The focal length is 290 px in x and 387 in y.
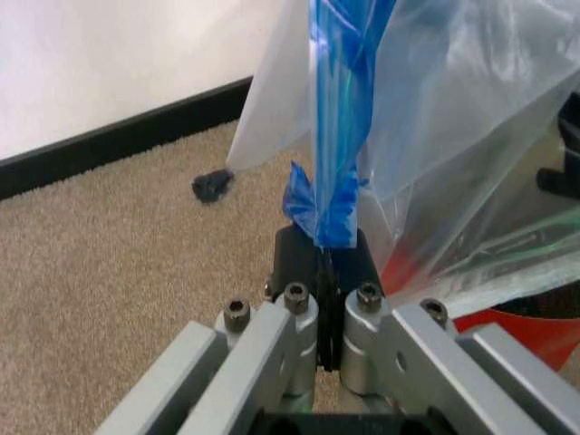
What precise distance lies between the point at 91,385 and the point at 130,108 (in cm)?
29.4

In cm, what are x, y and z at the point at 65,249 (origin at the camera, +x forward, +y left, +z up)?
(40.6, 31.0, -3.2)

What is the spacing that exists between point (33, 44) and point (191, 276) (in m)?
0.297

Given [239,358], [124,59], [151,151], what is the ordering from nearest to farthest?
[239,358] < [124,59] < [151,151]

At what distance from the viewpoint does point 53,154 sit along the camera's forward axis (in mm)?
449

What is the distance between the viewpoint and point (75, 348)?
0.333 m

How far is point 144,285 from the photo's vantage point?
36.5cm

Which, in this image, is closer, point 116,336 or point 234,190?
point 116,336

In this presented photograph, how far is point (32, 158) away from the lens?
445 millimetres

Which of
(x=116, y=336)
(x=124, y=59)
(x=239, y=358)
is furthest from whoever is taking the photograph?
(x=124, y=59)

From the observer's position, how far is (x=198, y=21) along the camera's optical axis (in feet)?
1.321

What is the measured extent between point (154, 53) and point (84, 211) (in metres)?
0.206

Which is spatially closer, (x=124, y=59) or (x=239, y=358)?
(x=239, y=358)

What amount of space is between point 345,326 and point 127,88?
1.491 feet

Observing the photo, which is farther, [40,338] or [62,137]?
[62,137]

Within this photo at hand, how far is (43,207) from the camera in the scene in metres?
0.452

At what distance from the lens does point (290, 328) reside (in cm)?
8.0

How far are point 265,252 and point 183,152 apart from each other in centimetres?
20.8

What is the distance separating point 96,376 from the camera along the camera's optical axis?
315 millimetres

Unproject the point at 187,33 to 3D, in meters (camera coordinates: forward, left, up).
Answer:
(0.407, 0.141, 0.194)

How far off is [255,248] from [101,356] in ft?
0.634

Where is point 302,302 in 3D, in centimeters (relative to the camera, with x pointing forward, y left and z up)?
(8.9, -0.4, -1.9)

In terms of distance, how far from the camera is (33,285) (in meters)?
0.383
